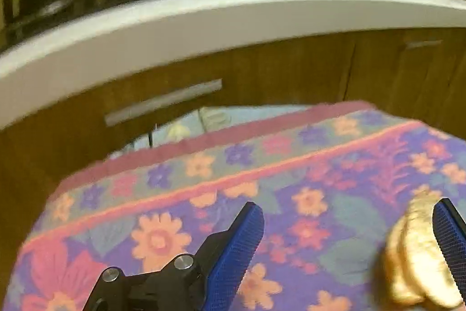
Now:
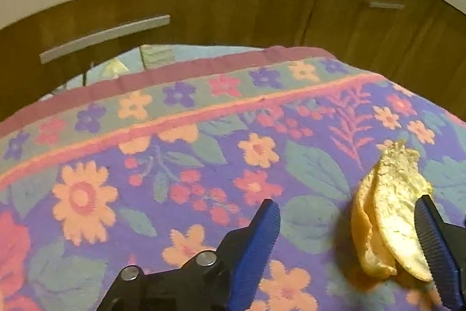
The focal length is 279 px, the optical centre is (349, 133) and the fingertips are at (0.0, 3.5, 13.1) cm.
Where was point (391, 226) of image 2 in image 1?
[420, 262]
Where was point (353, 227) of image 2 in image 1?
[385, 263]
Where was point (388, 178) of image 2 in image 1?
[418, 222]
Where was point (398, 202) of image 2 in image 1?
[427, 241]
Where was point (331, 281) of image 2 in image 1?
[368, 307]
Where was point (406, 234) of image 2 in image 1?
[433, 268]
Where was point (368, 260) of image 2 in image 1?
[397, 290]
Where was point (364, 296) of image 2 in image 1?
out of view
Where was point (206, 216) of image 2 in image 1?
[267, 257]
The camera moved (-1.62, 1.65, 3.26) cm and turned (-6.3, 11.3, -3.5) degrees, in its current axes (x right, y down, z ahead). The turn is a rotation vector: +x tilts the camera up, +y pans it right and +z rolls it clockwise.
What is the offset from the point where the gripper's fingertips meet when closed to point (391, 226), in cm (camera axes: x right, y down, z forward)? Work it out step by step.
Same point in image 1: (420, 262)
Lens distortion: too large to triangulate
Depth ≈ 14.1 cm
Right of the camera ≈ 2.3 cm
Down from the camera ≈ 4.9 cm
Offset = (right, down, depth) - fingertips = (2.3, 4.9, 14.1) - (0.0, 3.5, 13.1) = (2.3, 1.4, 1.0) cm
Between the fingers? maybe
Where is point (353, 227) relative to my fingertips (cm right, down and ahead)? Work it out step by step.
Same point in image 1: (385, 263)
Lens distortion: too large to triangulate
Depth ≈ 13.6 cm
Right of the camera ≈ 0.2 cm
Down from the camera ≈ 4.8 cm
Offset = (right, down, depth) - fingertips = (0.2, 4.8, 13.6) - (0.0, 3.5, 13.1) = (0.2, 1.3, 0.5) cm
Between the fingers? maybe
